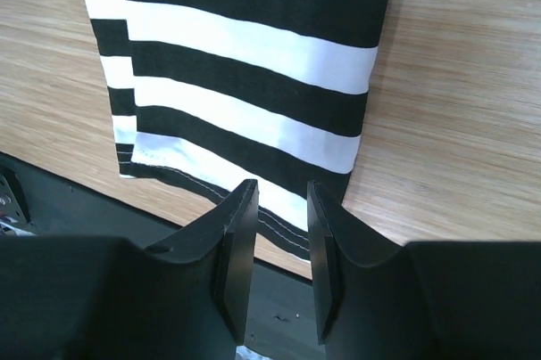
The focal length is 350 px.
Q1. Which way is the striped cloth @ (253, 28) from the fingertips, left or right, and how far, in mm?
A1. 11 to the left

Q2. if the hand moves 30 mm straight ahead, does it still fall short of the striped cloth @ (253, 28)
(yes/no)
A2. Yes

